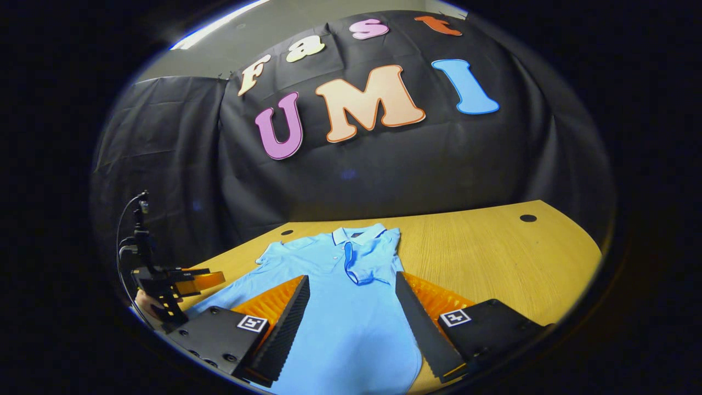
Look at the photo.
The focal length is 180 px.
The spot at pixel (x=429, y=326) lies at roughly 62 millimeters from the camera.
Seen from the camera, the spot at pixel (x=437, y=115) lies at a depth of 448 millimeters.
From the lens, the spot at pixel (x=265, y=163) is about 756 millimeters away.
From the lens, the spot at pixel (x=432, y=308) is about 80 millimeters away.
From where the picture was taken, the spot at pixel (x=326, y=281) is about 300 millimeters away.
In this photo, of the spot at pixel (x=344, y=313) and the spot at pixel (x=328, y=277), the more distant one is the spot at pixel (x=328, y=277).
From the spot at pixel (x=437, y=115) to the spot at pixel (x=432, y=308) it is 583 millimeters.
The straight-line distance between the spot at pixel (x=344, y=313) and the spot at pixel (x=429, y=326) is 192 millimeters.
